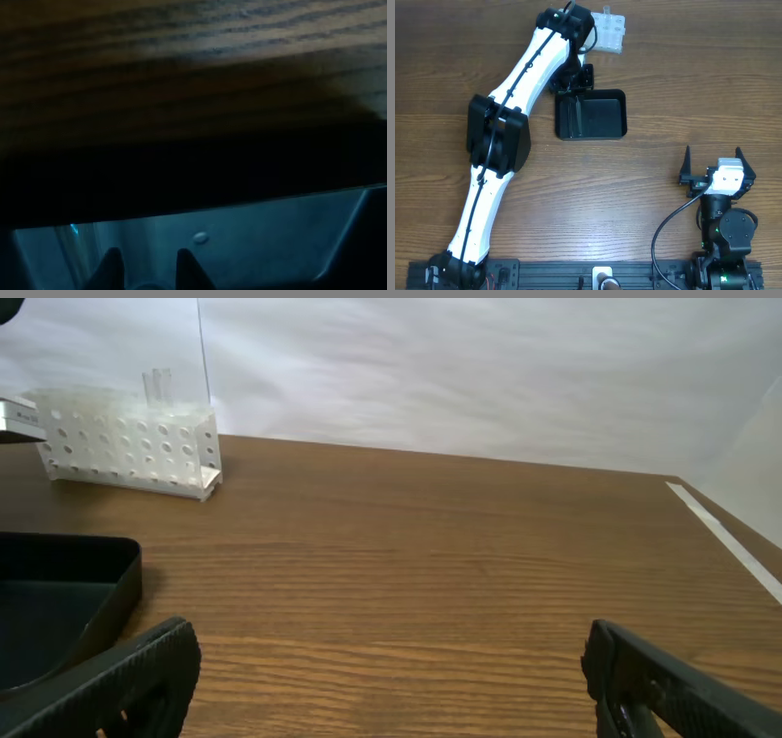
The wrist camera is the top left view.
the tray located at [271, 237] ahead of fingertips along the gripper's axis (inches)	2.1
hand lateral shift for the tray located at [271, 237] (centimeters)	6.0 right
